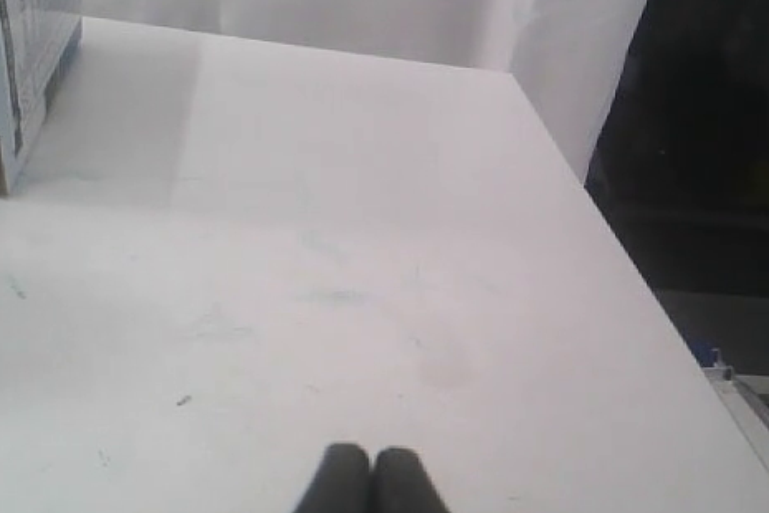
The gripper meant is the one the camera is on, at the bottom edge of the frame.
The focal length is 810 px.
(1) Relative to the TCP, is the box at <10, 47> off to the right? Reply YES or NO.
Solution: NO.
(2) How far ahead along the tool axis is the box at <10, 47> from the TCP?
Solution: 34.3cm.
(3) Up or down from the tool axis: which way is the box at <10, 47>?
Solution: Up.
